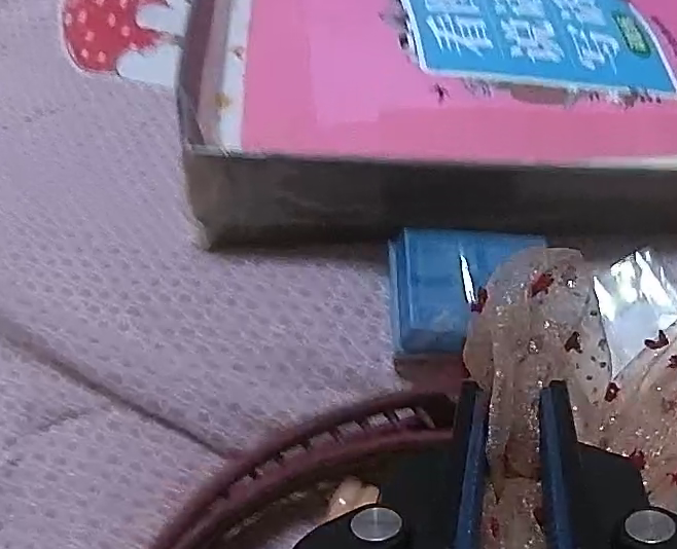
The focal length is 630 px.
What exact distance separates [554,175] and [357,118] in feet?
0.254

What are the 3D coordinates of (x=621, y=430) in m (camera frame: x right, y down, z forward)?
(0.059, 0.034, 0.123)

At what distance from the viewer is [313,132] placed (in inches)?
8.29

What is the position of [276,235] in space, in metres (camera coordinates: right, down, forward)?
(-0.018, -0.011, 0.182)

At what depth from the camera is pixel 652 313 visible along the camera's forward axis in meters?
0.154

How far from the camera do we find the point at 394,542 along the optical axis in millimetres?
76

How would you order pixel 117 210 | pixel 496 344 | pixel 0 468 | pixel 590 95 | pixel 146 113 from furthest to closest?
pixel 590 95, pixel 146 113, pixel 117 210, pixel 0 468, pixel 496 344

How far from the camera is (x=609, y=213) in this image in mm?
184

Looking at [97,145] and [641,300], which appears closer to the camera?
[641,300]

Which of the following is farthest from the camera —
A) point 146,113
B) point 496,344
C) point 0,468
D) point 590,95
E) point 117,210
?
point 590,95

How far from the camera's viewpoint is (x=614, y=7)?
0.273 meters

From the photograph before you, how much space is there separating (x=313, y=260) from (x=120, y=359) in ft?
0.202

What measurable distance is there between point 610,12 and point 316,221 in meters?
0.199

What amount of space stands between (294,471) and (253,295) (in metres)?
0.057

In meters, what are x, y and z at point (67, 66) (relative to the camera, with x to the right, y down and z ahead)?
(-0.108, -0.076, 0.219)

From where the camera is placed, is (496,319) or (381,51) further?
(381,51)

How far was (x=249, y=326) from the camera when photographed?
0.170 meters

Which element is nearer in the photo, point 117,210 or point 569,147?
point 117,210

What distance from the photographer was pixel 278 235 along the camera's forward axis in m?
0.182

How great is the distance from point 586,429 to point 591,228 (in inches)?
3.70

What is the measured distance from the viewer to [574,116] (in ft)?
0.747

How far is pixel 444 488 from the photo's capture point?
0.087 metres

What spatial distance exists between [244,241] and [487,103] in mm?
107
